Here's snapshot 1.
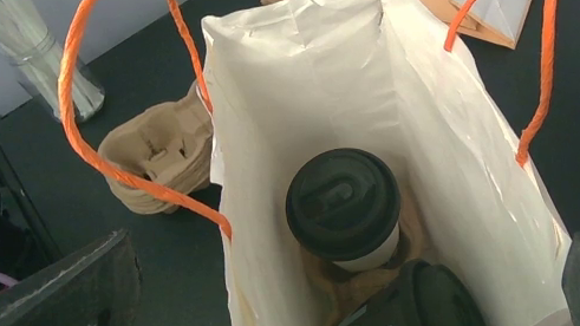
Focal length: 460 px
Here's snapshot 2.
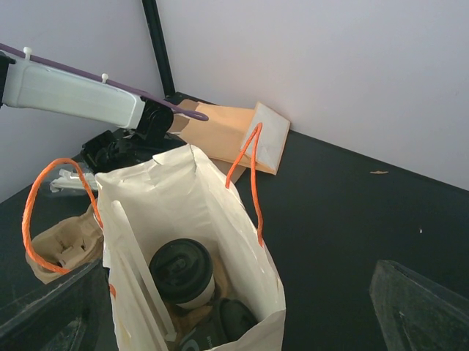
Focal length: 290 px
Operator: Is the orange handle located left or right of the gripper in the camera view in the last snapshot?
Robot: left
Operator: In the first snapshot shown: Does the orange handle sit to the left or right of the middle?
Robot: right
